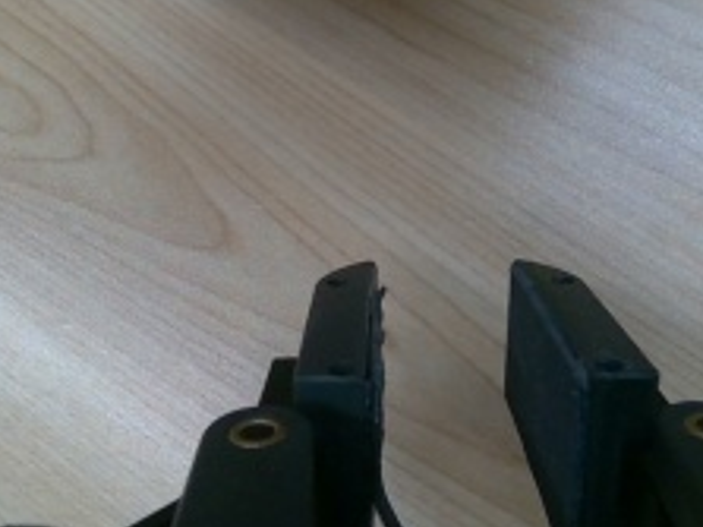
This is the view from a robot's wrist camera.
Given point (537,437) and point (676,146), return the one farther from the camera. Point (676,146)
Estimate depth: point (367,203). 14.1 cm
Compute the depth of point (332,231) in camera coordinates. 14.1 cm
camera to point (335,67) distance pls 14.6 cm
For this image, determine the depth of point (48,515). 14.0 cm
